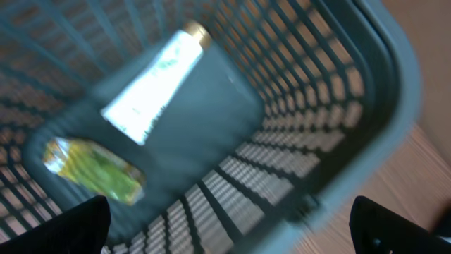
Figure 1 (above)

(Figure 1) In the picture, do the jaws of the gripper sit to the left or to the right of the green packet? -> right
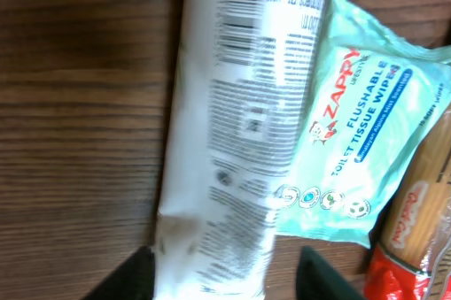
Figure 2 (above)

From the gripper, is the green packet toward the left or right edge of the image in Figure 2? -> right
